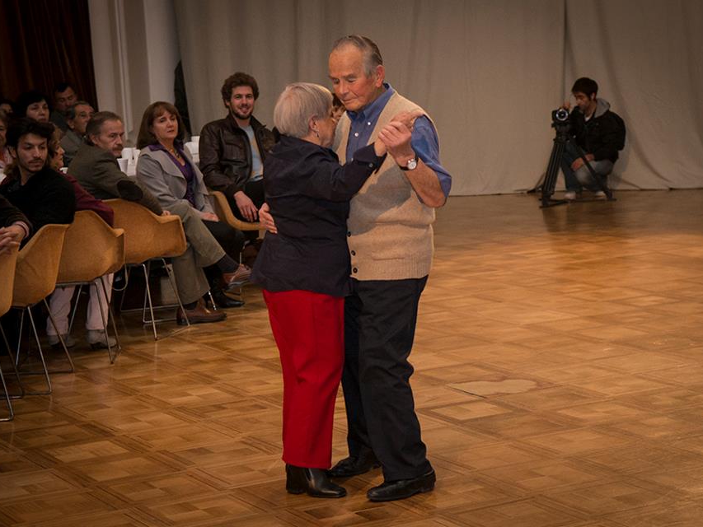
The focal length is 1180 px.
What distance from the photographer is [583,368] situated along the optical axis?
5283 mm

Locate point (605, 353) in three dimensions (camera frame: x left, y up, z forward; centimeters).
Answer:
(-119, -42, 556)

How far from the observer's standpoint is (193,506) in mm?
3667

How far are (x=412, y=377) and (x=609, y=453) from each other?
4.41 ft

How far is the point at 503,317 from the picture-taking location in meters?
6.53

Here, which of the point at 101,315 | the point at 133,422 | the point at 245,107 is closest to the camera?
the point at 133,422

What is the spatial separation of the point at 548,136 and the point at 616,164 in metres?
0.89

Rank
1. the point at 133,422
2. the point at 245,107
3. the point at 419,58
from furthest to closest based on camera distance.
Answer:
1. the point at 419,58
2. the point at 245,107
3. the point at 133,422

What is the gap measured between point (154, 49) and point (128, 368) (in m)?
6.64

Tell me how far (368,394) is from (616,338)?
259 centimetres

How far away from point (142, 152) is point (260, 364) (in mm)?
1918

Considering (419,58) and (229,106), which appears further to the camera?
(419,58)

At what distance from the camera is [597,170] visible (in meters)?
13.3

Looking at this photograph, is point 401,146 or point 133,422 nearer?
point 401,146

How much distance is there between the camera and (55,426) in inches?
185

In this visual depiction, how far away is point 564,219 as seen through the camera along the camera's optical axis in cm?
1125

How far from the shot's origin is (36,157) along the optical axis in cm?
566

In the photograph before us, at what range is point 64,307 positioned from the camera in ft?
20.3

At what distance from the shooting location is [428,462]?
3.72 meters

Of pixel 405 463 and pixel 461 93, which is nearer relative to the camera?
pixel 405 463

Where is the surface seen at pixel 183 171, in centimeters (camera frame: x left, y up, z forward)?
(101, 55, 711)

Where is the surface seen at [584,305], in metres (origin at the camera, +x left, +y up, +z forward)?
(-1.34, -0.24, 6.79)

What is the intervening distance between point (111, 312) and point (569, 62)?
370 inches
